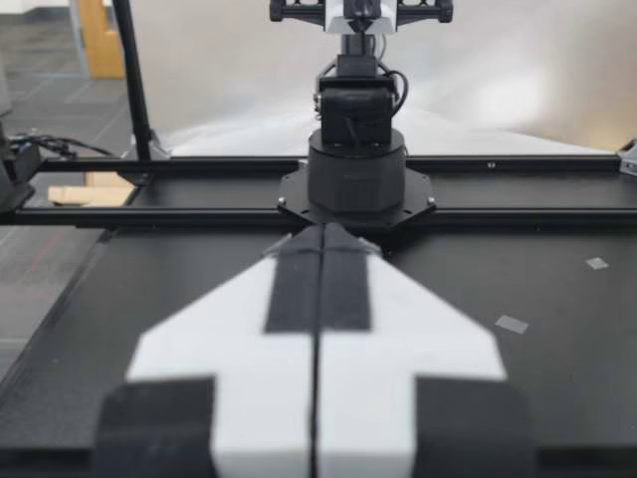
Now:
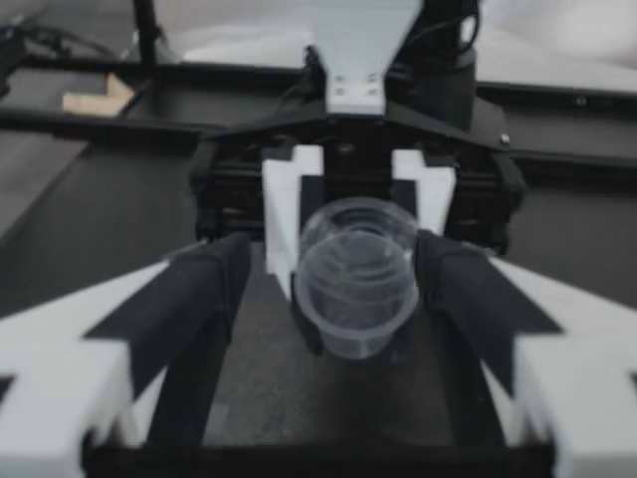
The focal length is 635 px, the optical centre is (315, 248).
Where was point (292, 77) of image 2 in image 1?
[262, 163]
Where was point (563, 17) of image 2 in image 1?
[476, 98]
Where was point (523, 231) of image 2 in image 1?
[449, 270]
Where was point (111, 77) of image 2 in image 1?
[114, 174]
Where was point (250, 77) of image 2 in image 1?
[228, 165]
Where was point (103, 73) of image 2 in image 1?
[107, 171]
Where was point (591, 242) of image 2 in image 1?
[500, 274]
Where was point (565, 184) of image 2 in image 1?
[482, 232]
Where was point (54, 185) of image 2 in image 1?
[84, 265]
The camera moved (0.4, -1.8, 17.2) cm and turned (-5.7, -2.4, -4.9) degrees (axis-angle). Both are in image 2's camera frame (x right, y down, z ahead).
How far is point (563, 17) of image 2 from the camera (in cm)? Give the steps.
In image 1: (476, 98)
Lens distortion: small
Without the rotation = (476, 98) rotated by (5.7, 2.4, 4.9) degrees = (525, 44)
Shift in x = 525 − 563 = -38 px
Pixels from centre = 525 − 315 = 210 px
Depth = (focal length × move right − pixels from centre × move ahead) / shift = (635 × 0.4 − 210 × 17.2) / (-38) = (254 − 3612) / (-38) = -3358 / (-38) = 88.4 cm
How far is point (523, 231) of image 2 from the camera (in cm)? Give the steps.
In image 1: (449, 270)
Lens distortion: small
Without the rotation = (449, 270) rotated by (5.7, 2.4, 4.9) degrees = (477, 219)
Shift in x = 477 − 523 = -46 px
Pixels from centre = 477 − 315 = 162 px
Depth = (focal length × move right − pixels from centre × move ahead) / shift = (635 × 0.4 − 162 × 17.2) / (-46) = (254 − 2786.4) / (-46) = -2532.4 / (-46) = 55.1 cm
